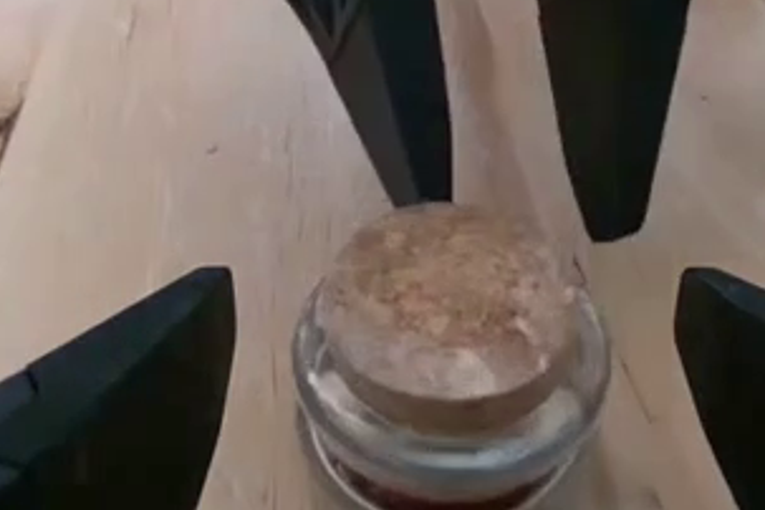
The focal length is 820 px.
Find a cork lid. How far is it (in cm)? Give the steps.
Location: (448, 289)
Edge pixels: (314, 310), (573, 328)
Span in the image = sqrt((573 - 314)^2 + (328 - 310)^2) = 260 px
True span ≈ 2.9 cm
Depth = focal length * true span / span in the image = 820 * 2.9 / 260 = 9.1 cm
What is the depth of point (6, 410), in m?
0.067
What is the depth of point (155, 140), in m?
0.208
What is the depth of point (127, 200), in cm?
19.1
